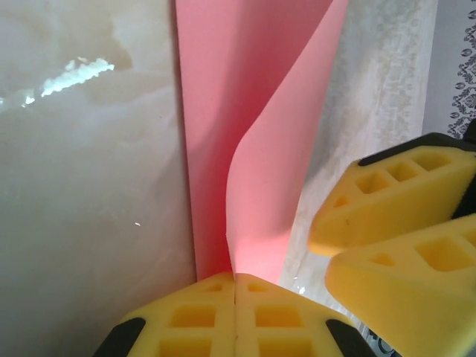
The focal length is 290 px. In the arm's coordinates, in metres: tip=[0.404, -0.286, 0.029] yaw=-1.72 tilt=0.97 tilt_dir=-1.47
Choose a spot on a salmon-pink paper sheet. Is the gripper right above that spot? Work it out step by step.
Salmon-pink paper sheet: at (256, 57)
Going straight down, the gripper lands at: (213, 278)
Gap right in the picture ≈ 0.024 m
Gap up in the picture ≈ 0.072 m
Picture right, in the arm's axes = (cos(yaw), sin(yaw)) = (cos(-1.72), sin(-1.72)) = (-0.149, -0.989)
Picture up, in the arm's axes = (-sin(yaw), cos(yaw)) = (0.989, -0.149)
Move = gap right × picture right + gap up × picture up = 0.024 × (-0.149, -0.989) + 0.072 × (0.989, -0.149) = (0.068, -0.034) m
Target = tip + move = (0.404, -0.286) + (0.068, -0.034) = (0.472, -0.320) m
Distance to move = √(0.068² + (-0.034)²) = 0.076 m
Lined up (within 0.02 m)? 0.076 ≥ 0.02, so no
